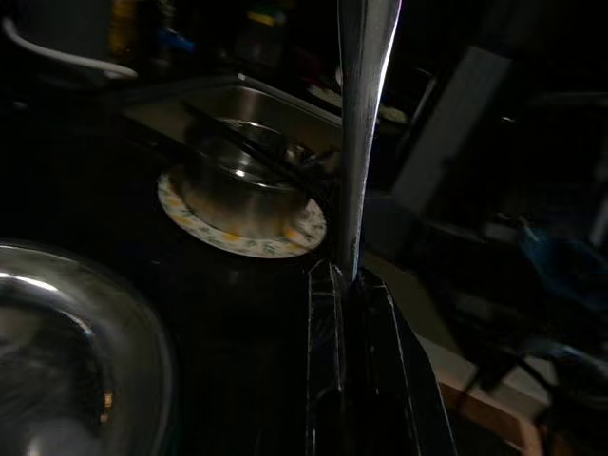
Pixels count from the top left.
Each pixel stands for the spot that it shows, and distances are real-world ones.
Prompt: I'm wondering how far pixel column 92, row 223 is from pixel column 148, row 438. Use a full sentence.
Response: Measured in 3D, the distance from pixel column 148, row 438 to pixel column 92, row 223 is 23.4 centimetres.

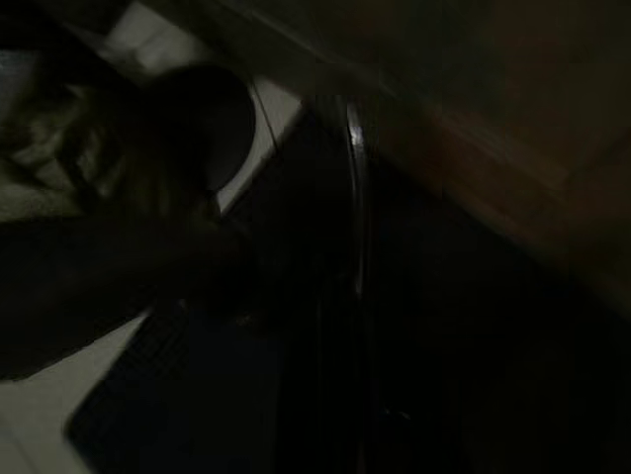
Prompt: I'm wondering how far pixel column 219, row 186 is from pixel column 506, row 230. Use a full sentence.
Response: Measured in 3D, the distance from pixel column 506, row 230 to pixel column 219, row 186 is 52.4 centimetres.

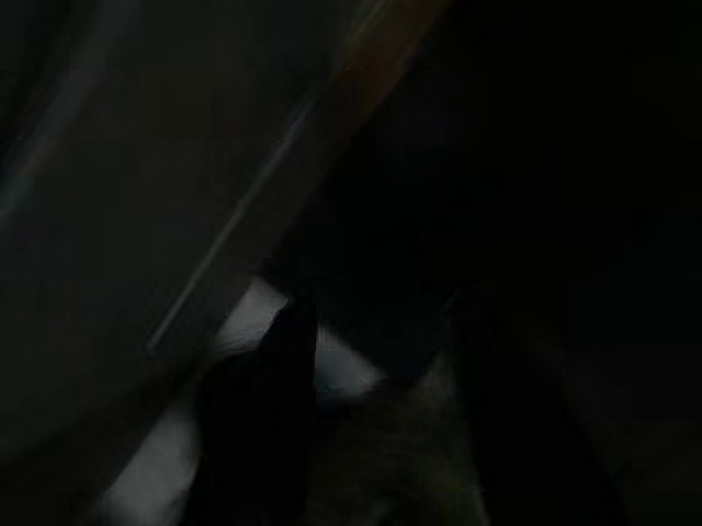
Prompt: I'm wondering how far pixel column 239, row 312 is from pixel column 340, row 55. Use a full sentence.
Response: Measured in 3D, the distance from pixel column 340, row 55 to pixel column 239, row 312 is 46.0 centimetres.

